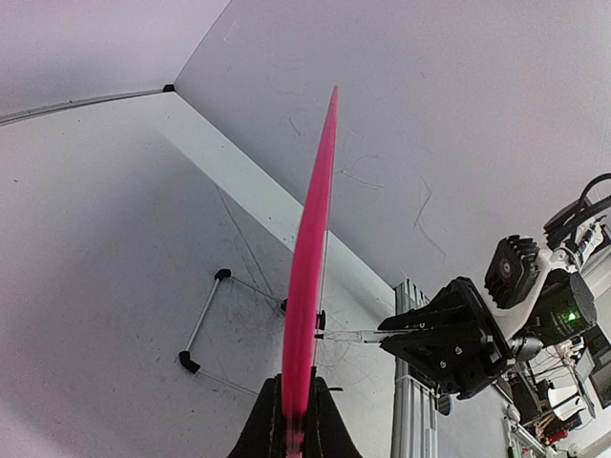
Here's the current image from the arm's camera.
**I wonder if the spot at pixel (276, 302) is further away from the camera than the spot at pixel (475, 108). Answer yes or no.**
No

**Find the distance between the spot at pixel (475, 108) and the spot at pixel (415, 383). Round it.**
56 cm

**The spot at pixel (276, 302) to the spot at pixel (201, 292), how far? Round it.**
12 cm

